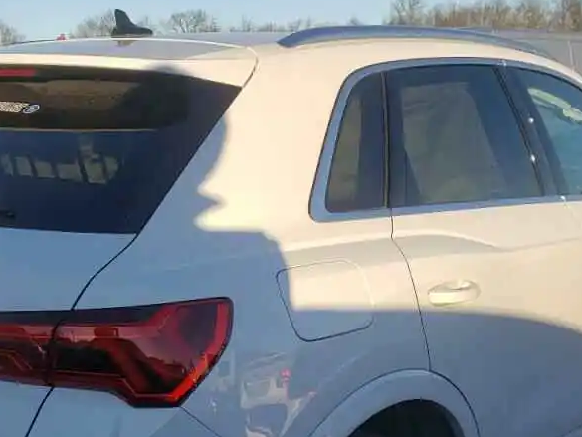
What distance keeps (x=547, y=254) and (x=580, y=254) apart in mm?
244

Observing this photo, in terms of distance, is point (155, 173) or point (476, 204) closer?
point (155, 173)

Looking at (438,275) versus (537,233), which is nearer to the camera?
(438,275)

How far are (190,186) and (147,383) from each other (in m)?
0.49

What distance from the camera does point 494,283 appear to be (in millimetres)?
3017

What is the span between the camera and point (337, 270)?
246cm

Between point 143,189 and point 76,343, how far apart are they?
1.36 feet

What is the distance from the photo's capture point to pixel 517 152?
3.51 meters

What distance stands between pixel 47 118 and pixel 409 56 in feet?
3.90

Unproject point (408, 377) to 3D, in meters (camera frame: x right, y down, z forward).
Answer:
(0.30, 0.41, 2.61)

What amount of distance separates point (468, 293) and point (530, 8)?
84042 mm

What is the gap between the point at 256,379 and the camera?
214 cm

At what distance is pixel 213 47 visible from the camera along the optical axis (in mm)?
2796

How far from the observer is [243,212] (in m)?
2.34

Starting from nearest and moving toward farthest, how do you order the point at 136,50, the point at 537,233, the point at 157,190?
the point at 157,190 < the point at 136,50 < the point at 537,233

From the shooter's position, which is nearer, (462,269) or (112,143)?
(112,143)

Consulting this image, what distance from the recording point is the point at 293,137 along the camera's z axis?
2.56 m

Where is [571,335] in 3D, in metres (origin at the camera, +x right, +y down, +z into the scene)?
(0.93, 0.39, 3.43)

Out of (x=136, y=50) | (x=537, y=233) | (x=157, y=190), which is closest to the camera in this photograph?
(x=157, y=190)

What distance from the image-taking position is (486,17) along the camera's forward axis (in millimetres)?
67171

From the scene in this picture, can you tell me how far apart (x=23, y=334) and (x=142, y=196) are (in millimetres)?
421

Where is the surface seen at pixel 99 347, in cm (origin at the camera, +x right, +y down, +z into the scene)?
(-38, 26, 198)

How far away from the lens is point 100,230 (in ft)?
7.00
